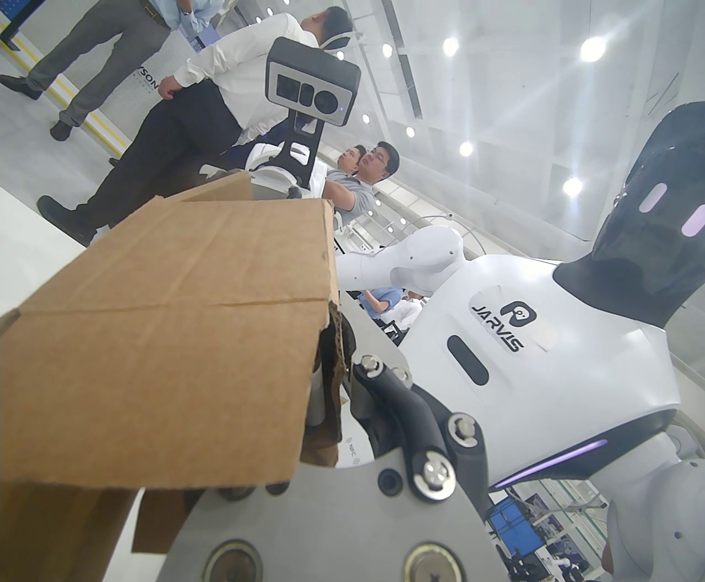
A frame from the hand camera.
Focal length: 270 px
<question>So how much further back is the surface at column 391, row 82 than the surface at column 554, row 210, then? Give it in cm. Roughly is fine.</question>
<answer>Roughly 78 centimeters.</answer>
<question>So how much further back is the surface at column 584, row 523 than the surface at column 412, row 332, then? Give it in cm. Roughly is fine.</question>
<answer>Roughly 368 centimeters.</answer>
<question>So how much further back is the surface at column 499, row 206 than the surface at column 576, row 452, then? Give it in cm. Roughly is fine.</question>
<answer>Roughly 445 centimeters.</answer>
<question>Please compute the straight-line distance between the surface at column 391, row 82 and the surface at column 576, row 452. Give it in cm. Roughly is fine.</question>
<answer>That's roughly 623 centimeters.</answer>
